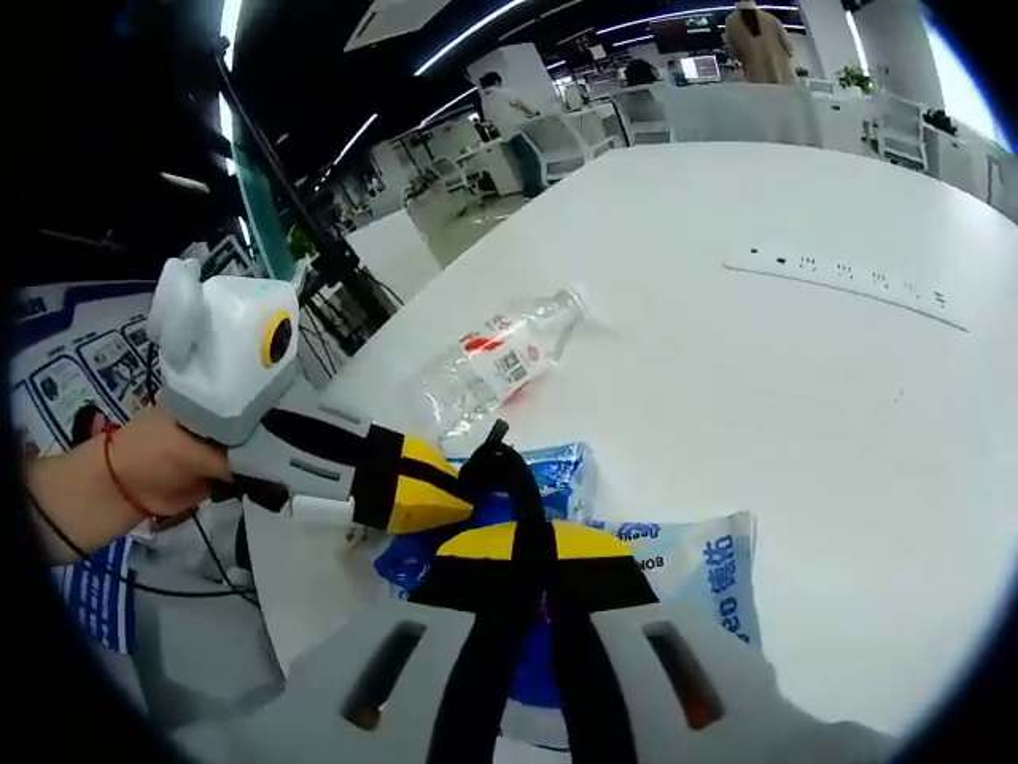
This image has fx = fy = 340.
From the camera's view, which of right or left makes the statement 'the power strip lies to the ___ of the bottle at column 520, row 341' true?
right
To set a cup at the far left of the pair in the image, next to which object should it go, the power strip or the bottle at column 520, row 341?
the bottle
